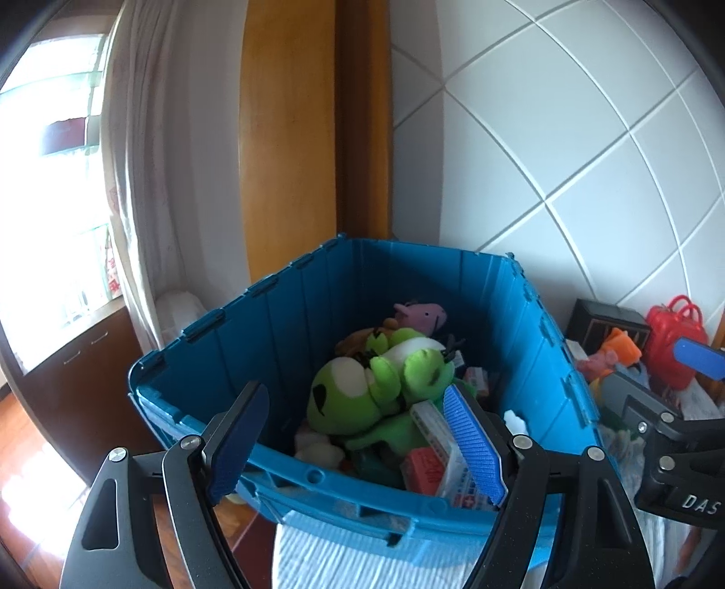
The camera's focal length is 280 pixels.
A string stretched from the spot at pixel (530, 119) to the spot at pixel (337, 475) would measure 859 mm.
The z-distance from the camera to the spot at pixel (277, 491) is 154 mm.
The spot at pixel (503, 387) sits 384 mm from the camera.
The camera is separated from the spot at pixel (486, 418) by 83 mm.
